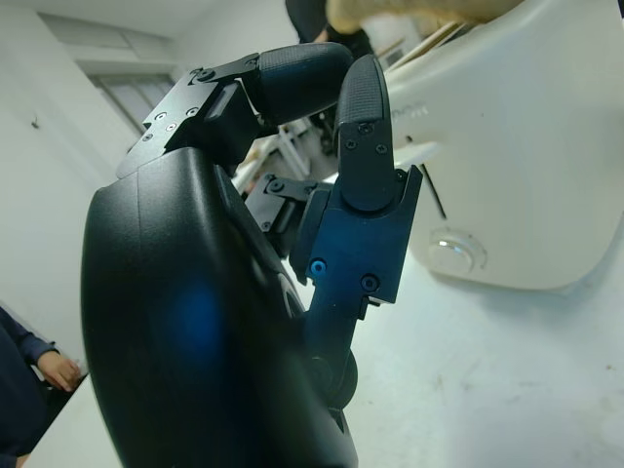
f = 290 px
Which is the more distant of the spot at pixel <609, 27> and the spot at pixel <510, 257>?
spot at pixel <510, 257>

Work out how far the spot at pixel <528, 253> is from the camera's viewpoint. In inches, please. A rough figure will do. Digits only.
7

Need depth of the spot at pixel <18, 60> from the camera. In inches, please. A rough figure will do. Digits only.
62

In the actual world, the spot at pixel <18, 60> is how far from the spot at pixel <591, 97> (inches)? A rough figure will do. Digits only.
96

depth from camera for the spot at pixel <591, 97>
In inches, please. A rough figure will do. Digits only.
5

